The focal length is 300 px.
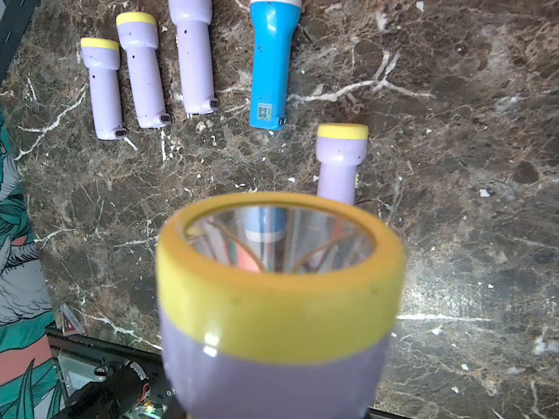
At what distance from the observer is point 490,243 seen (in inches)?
10.82

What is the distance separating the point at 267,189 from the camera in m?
0.356

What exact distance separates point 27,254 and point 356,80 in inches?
29.68

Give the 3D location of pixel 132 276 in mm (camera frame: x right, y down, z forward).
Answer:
(-250, 106, 493)

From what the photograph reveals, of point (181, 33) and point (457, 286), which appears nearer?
point (457, 286)

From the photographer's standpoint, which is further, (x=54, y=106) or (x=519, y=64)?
(x=54, y=106)

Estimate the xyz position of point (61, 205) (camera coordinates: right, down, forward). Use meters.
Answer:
(-0.413, -0.006, 0.542)

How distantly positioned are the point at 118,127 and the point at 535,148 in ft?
1.532

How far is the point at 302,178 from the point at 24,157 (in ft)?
1.905

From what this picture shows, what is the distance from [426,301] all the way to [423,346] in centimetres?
4.7

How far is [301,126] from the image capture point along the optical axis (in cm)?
32.5

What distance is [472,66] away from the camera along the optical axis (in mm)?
257

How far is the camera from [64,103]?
1.583ft

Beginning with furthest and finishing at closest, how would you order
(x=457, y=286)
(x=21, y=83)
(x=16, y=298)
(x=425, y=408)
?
(x=16, y=298) > (x=21, y=83) > (x=457, y=286) > (x=425, y=408)

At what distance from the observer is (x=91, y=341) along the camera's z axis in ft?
1.922

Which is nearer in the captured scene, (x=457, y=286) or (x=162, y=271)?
(x=162, y=271)

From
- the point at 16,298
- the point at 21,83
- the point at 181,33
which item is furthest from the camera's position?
the point at 16,298

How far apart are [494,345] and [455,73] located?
231 millimetres

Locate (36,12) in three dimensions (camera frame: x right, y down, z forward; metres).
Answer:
(-0.396, -0.298, 0.467)

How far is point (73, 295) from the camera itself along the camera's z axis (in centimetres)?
58.4

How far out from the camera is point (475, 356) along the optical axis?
11.73 inches

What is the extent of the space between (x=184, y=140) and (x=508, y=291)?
38.1 centimetres

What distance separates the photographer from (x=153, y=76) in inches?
14.39
